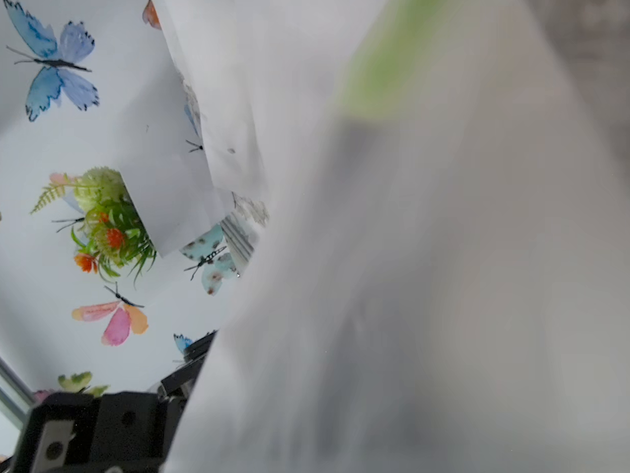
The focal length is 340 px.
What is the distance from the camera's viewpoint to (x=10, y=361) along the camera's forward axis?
1.938 ft

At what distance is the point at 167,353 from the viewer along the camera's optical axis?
72.8 centimetres

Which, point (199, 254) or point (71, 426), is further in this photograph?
point (199, 254)

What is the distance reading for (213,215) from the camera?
0.48 meters

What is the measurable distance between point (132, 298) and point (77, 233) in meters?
0.24

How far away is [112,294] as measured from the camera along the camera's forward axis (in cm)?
63.3

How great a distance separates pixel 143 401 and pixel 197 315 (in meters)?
0.59

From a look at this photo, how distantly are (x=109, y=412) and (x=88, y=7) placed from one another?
52.2 cm

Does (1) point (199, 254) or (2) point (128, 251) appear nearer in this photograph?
(2) point (128, 251)

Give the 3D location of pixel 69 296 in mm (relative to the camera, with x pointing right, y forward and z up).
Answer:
(-404, 600, -89)

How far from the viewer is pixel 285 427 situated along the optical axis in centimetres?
11.3

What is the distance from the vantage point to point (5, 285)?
550 millimetres

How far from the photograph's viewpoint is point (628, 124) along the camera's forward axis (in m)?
0.07

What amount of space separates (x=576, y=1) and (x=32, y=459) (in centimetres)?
21.9

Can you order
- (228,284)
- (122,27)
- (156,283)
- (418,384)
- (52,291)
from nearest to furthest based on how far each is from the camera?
1. (418,384)
2. (122,27)
3. (52,291)
4. (156,283)
5. (228,284)

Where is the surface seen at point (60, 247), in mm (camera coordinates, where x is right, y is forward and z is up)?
(-398, 565, -13)

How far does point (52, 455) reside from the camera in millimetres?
142

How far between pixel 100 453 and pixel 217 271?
576mm

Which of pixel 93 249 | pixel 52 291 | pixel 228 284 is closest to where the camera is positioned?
pixel 93 249

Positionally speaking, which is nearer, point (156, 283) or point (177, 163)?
point (177, 163)

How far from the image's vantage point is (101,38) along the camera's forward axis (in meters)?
0.48

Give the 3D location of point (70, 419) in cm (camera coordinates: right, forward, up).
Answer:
(-9.8, 15.0, -6.8)
